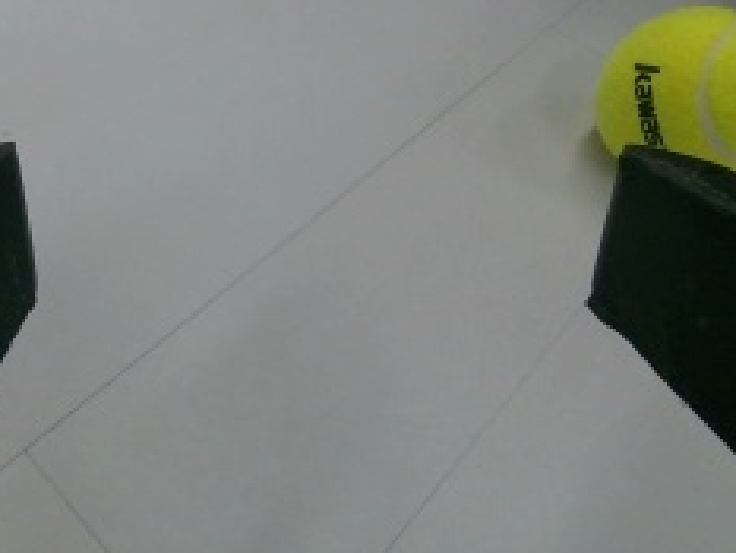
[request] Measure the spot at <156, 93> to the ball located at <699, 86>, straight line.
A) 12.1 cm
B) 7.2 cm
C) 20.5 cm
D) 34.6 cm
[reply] C) 20.5 cm
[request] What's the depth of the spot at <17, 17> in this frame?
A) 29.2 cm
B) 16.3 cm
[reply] A) 29.2 cm
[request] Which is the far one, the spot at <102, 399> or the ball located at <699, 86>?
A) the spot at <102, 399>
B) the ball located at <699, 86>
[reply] B) the ball located at <699, 86>
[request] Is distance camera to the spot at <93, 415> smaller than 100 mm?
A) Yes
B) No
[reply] B) No
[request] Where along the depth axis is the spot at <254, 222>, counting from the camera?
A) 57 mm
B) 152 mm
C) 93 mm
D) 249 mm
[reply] D) 249 mm
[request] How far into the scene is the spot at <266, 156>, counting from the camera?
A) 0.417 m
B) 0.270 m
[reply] B) 0.270 m
